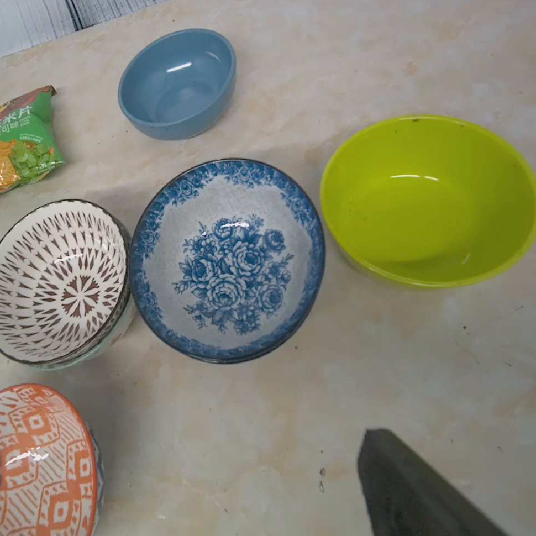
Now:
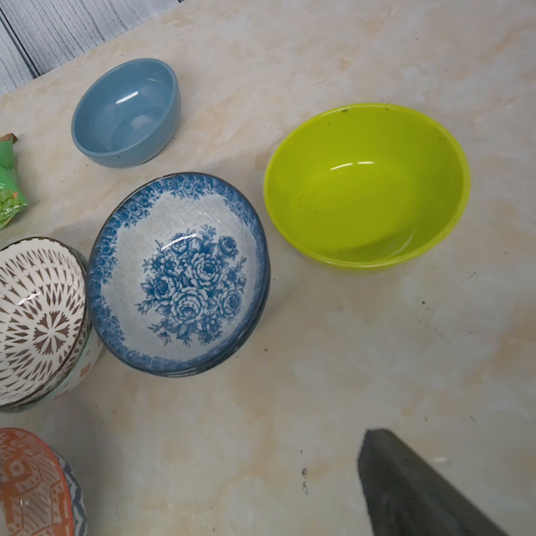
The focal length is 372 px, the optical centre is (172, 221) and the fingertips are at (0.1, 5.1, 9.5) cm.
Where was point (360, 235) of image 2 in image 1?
[409, 250]
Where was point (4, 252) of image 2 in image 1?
[43, 210]
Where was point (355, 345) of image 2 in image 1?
[388, 358]
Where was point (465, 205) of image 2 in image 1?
[533, 241]
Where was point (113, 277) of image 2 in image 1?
[154, 252]
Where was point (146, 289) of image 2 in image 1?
[184, 270]
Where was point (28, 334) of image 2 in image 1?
[57, 294]
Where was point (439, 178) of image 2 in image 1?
[506, 206]
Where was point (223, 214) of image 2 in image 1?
[276, 207]
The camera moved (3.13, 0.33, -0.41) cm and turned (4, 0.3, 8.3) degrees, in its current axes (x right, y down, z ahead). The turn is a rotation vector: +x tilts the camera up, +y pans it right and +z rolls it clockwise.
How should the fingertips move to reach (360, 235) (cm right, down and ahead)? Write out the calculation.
In image 1: (409, 250)
Lens distortion: small
Without the rotation = (409, 250) rotated by (-4, -0.3, -8.3) degrees = (411, 242)
Disparity in x = 411 - 360 = 51 px
Pixels from centre = 411 - 172 = 239 px
Depth = (focal length × move right - pixels from centre × move ahead) / disparity = (372 × 3.13 - 239 × (-0.41)) / 51 = (1164.36 - (-97.99)) / 51 = 1262.35 / 51 = 24.8 cm
Right of the camera = (x - centre x) × depth / focal length = (360 - 172) × 24.8 / 372 = 12.5 cm
Down from the camera = (y - centre y) × depth / focal length = (235 - 221) × 24.8 / 372 = 0.9 cm
From the fingertips = (right, down, depth) - fingertips = (12.5, 0.9, 24.8) - (0.1, 5.1, 9.5) = (12.4, -4.2, 15.3) cm
Between the fingers? no
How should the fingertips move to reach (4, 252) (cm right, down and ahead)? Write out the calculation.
In image 1: (43, 210)
Lens distortion: small
Without the rotation = (43, 210) rotated by (-4, -0.3, -8.3) degrees = (42, 255)
Disparity in x = 42 - 4 = 38 px
Pixels from centre = 42 - 172 = -130 px
Depth = (focal length × move right - pixels from centre × move ahead) / disparity = (372 × 3.13 - (-130) × (-0.41)) / 38 = (1164.36 - 53.3) / 38 = 1111.06 / 38 = 29.2 cm
Right of the camera = (x - centre x) × depth / focal length = (4 - 172) × 29.2 / 372 = -13.2 cm
Down from the camera = (y - centre y) × depth / focal length = (252 - 221) × 29.2 / 372 = 2.4 cm
From the fingertips = (right, down, depth) - fingertips = (-13.2, 2.4, 29.2) - (0.1, 5.1, 9.5) = (-13.3, -2.7, 19.7) cm
Between the fingers? no
